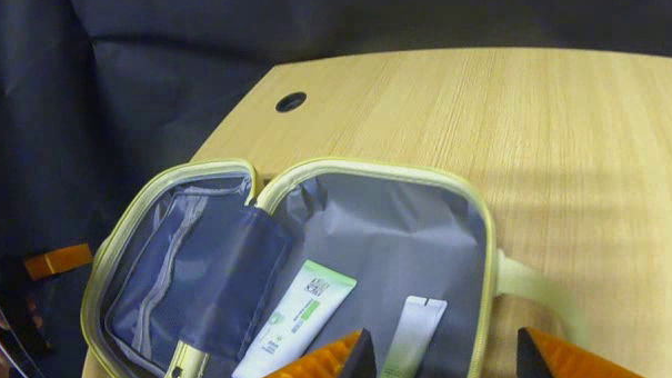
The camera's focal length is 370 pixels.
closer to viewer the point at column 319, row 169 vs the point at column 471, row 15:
The point at column 319, row 169
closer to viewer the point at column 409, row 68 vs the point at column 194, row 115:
The point at column 409, row 68
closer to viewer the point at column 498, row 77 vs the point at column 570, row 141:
The point at column 570, row 141
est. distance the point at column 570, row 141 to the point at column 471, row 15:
24.4 cm
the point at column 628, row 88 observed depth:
32.4 cm
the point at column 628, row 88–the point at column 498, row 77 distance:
17.8 cm
